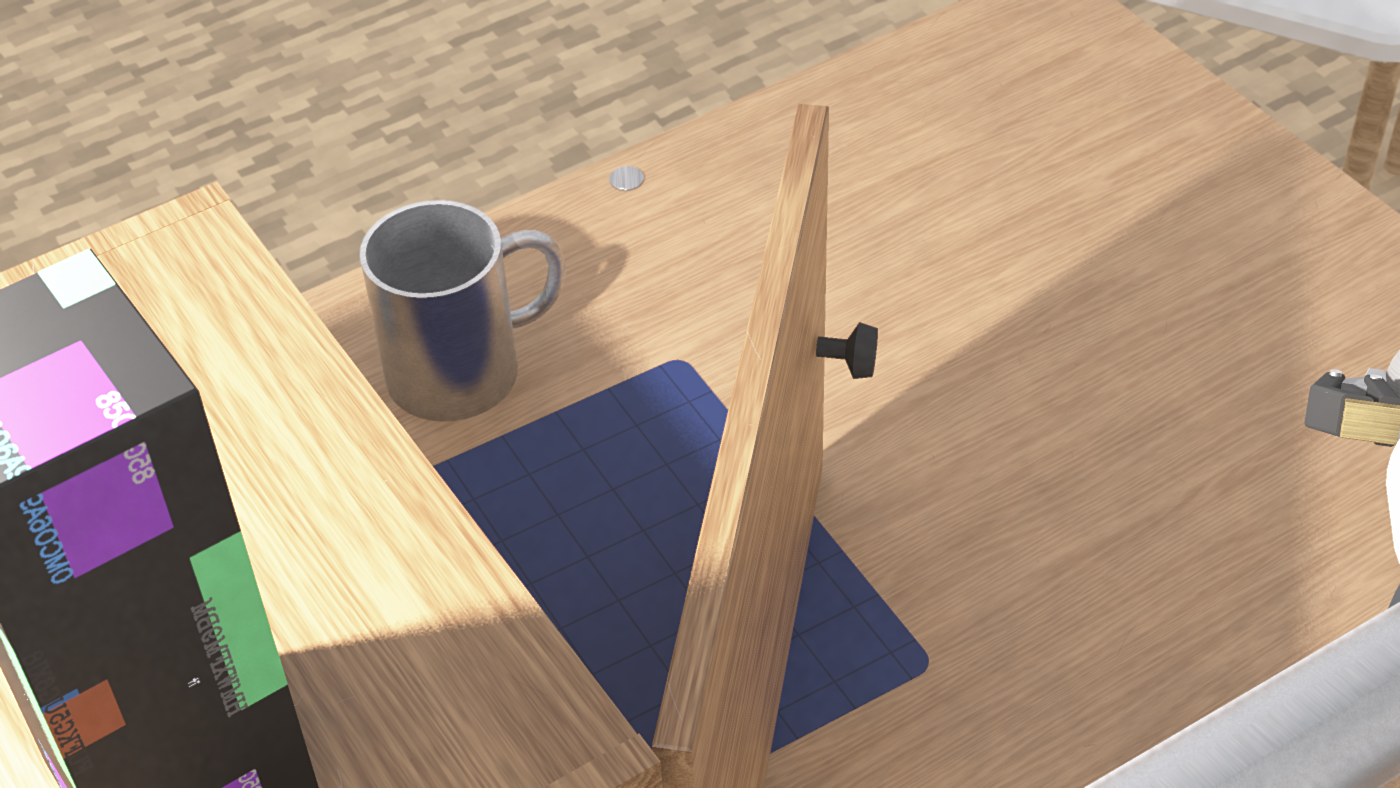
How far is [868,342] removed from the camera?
1.007 metres

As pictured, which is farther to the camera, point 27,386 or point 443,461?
point 443,461

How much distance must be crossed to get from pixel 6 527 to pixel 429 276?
0.642 meters

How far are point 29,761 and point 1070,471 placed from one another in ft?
1.954

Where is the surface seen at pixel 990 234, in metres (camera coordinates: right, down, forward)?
(0.173, -0.095, 1.257)

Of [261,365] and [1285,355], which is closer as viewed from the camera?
[261,365]

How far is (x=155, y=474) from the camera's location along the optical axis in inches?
22.52

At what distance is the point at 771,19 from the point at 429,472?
185.4cm

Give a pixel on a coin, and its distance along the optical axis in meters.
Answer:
(626,178), 1.298 meters

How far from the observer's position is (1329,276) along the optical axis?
122.4 cm

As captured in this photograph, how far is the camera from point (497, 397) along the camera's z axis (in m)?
1.173

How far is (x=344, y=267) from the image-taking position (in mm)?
2312

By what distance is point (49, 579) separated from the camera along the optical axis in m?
0.572

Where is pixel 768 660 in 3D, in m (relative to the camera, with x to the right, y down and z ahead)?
(0.031, 0.120, 0.952)

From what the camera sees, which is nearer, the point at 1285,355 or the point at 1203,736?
the point at 1203,736

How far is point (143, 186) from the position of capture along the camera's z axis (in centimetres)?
241.3

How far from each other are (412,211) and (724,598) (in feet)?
1.479

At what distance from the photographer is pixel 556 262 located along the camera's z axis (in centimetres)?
116.6
